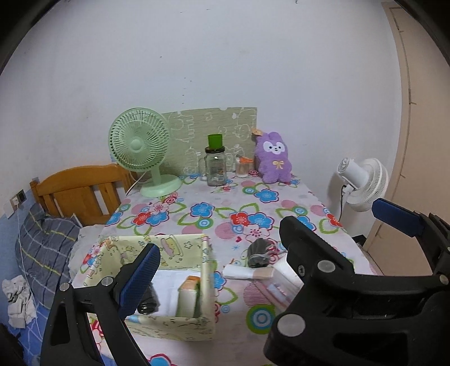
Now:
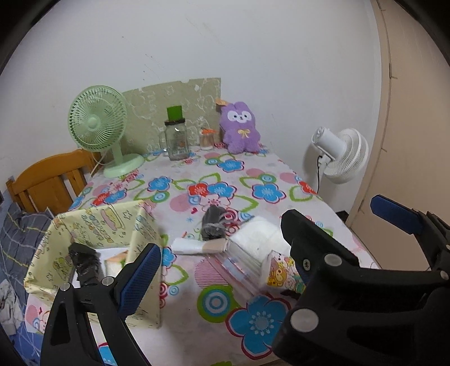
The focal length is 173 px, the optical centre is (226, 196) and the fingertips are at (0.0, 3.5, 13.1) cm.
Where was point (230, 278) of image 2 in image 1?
[274, 299]
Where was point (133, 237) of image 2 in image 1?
[204, 268]
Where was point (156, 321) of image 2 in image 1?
[215, 334]
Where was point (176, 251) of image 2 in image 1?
[227, 276]
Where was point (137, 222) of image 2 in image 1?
[204, 255]
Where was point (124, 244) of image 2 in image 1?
[177, 268]
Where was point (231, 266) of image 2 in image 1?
[275, 290]
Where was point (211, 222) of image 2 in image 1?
[259, 253]
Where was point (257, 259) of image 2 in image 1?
[295, 284]
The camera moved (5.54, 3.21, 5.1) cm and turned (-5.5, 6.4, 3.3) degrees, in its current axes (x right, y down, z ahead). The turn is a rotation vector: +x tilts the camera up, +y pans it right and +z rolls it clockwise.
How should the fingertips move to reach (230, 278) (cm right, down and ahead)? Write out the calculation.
Match in image 1: (274, 299)
Lens distortion: too large to triangulate
Estimated depth ≈ 22.5 cm
Right of the camera ≈ 0.5 cm
Down from the camera ≈ 11.4 cm
From the fingertips = (right, down, depth) - fingertips = (0.5, 11.4, 22.5) - (0.0, 3.5, 13.1) = (0.5, 7.9, 9.4) cm
Between the fingers? no
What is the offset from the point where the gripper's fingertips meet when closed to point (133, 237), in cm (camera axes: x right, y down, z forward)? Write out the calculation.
Match in image 1: (204, 268)
Lens distortion: too large to triangulate
Estimated depth ≈ 16.9 cm
Right of the camera ≈ -10.3 cm
Down from the camera ≈ 4.5 cm
From the fingertips = (right, down, depth) - fingertips = (-10.3, 4.5, 16.9) - (0.0, 3.5, 13.1) = (-10.3, 1.0, 3.8) cm
Between the fingers? no
